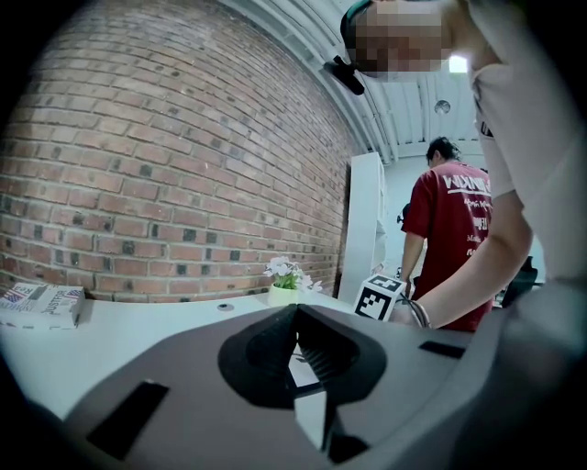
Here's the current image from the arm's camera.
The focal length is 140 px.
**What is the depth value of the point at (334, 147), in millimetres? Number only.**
1091

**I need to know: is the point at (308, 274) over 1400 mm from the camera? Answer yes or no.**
No.

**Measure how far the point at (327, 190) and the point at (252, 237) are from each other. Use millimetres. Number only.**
721

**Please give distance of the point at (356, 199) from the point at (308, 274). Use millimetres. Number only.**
784

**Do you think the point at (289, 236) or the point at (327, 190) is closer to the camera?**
point at (289, 236)

